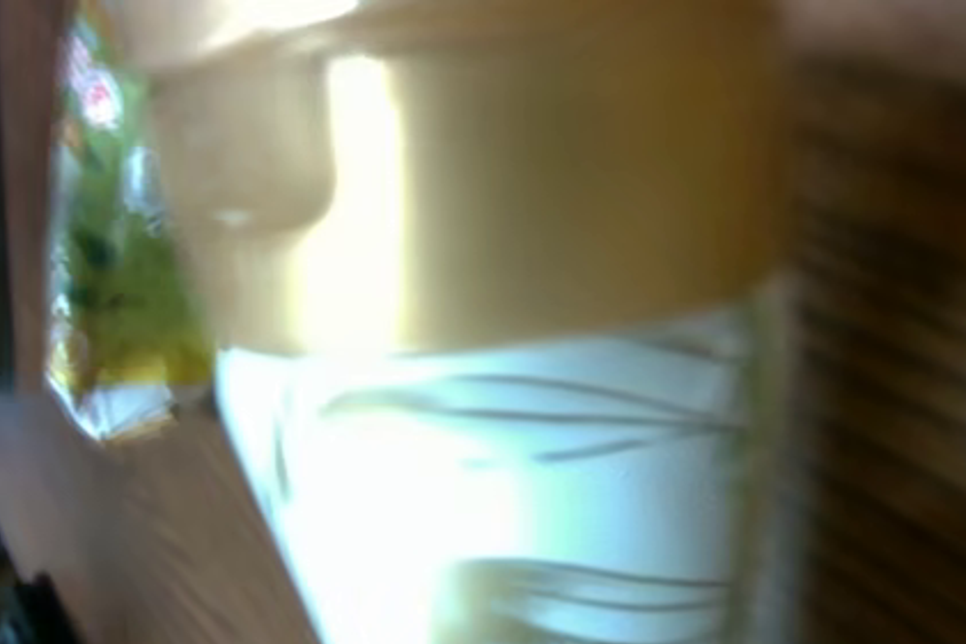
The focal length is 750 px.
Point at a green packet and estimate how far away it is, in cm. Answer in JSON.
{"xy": [129, 365], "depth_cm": 23.6}
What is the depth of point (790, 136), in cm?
11.9
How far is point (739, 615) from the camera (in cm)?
13.9
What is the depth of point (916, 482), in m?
0.114
